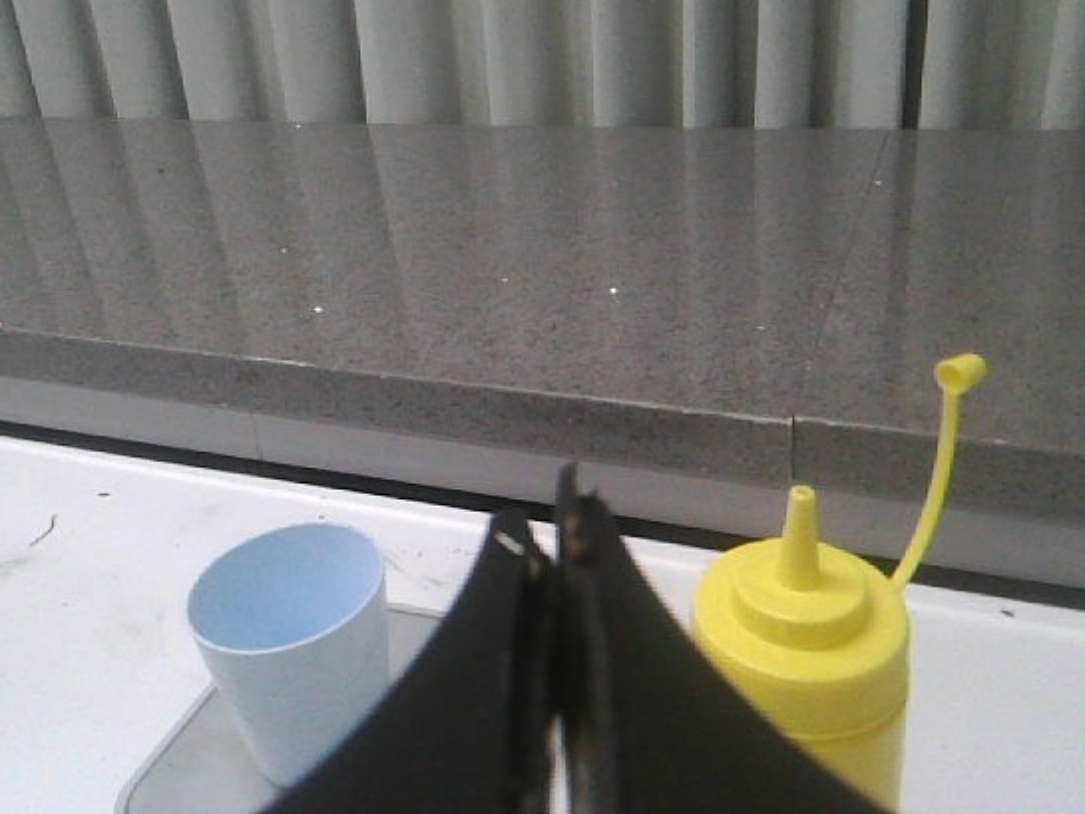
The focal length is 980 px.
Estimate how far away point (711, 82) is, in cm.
111.2
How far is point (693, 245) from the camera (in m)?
0.761
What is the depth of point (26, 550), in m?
0.623
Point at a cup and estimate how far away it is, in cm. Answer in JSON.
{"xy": [289, 623], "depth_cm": 40.1}
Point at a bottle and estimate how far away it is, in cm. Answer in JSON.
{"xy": [803, 623], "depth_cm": 26.8}
